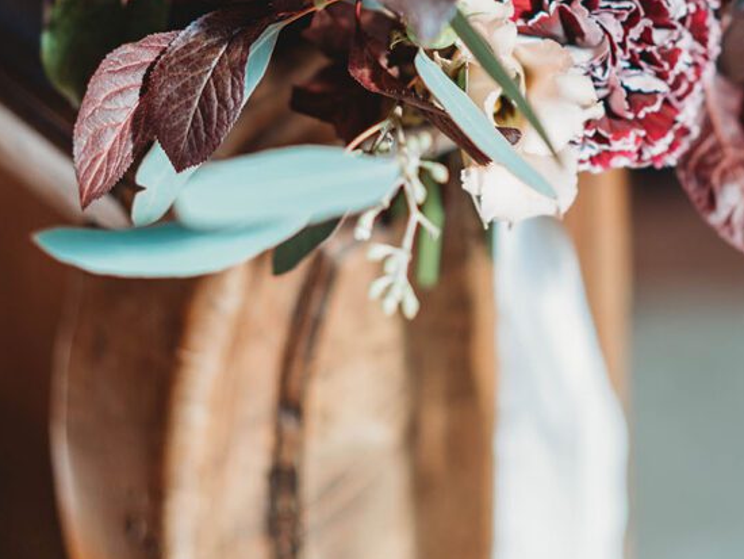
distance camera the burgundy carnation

Approx. 550 millimetres.

